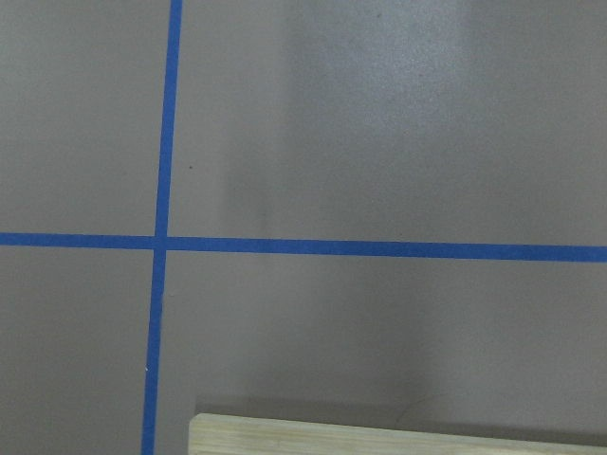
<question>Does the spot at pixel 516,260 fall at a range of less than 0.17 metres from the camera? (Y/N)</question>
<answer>N.</answer>
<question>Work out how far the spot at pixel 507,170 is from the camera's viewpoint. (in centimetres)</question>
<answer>29.1</answer>
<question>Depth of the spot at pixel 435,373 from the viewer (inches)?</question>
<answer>11.3</answer>
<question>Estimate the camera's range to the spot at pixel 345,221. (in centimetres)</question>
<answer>30.6</answer>
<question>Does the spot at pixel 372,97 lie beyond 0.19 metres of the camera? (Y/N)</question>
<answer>Y.</answer>
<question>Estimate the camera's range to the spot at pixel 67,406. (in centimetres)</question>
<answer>33.1</answer>
